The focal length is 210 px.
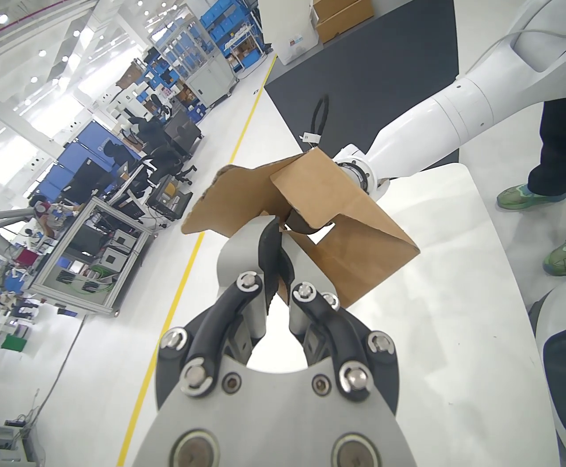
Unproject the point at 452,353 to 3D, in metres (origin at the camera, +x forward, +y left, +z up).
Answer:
(0.335, -0.297, -0.198)

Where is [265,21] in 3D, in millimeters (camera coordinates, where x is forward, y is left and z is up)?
(789, 43, 854)

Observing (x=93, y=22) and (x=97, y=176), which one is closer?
(x=97, y=176)

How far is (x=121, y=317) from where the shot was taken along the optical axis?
242.3cm

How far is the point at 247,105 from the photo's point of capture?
3.834 m

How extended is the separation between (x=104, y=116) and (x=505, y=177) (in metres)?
8.623

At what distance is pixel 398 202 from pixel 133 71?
8657 millimetres

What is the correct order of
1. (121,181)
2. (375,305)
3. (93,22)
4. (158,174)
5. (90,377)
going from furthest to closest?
(93,22), (158,174), (121,181), (90,377), (375,305)

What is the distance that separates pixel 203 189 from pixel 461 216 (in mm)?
2971

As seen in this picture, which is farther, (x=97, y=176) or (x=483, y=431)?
(x=97, y=176)

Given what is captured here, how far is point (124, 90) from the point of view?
3.533 m

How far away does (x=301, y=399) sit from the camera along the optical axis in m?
0.062

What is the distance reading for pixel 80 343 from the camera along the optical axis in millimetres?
2704

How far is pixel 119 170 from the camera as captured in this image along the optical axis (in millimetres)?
2659

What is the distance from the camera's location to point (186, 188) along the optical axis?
3344 mm

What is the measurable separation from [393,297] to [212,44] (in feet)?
22.869

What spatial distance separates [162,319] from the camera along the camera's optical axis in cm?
194.5

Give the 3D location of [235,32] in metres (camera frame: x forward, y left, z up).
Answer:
(5.419, 1.112, 5.530)

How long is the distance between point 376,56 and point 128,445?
109.70 inches

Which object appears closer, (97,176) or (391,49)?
(391,49)

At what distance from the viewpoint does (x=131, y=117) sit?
3.526 meters

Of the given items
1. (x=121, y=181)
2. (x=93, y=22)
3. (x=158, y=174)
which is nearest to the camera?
(x=121, y=181)

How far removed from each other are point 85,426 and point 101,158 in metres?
6.091
